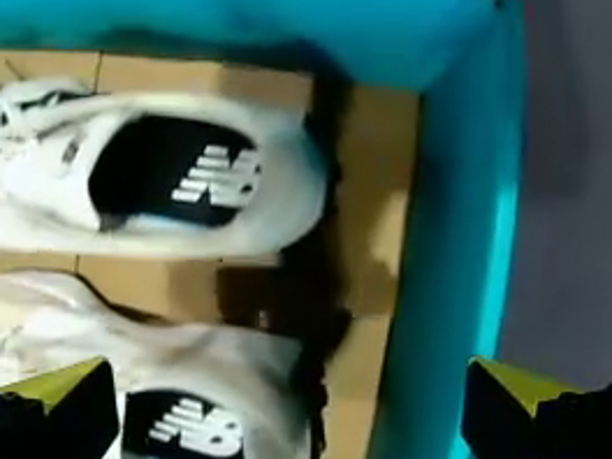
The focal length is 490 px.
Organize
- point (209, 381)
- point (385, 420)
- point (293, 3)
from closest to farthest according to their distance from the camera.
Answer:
point (293, 3), point (209, 381), point (385, 420)

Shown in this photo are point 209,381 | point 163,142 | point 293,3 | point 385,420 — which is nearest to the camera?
point 293,3

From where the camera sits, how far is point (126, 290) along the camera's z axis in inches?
11.92

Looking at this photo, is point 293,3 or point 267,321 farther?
point 267,321

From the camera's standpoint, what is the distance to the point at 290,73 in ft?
0.96

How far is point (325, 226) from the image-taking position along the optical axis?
0.984 feet

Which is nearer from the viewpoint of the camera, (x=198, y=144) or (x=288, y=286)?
(x=198, y=144)

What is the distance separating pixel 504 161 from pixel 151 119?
184 millimetres

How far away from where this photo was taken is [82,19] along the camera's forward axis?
223 mm

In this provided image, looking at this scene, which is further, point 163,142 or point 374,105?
point 374,105

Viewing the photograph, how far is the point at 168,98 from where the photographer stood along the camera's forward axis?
0.21 metres

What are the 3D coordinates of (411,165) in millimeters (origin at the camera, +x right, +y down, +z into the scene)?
(65, -39, 297)

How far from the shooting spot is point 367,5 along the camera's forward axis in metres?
0.18

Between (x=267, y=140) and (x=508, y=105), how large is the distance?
93mm

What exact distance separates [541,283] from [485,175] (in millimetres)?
175

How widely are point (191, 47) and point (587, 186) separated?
0.923ft

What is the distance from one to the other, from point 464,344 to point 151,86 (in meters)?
0.24

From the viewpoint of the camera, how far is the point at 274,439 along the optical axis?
20.9cm

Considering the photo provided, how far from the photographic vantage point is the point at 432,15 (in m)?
0.18

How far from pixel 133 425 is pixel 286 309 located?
0.12 meters

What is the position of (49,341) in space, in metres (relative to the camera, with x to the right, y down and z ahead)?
(-0.142, 0.066, 0.243)

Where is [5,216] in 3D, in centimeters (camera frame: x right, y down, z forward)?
(-14.8, -0.3, 21.0)

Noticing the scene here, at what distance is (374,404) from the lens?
1.009ft
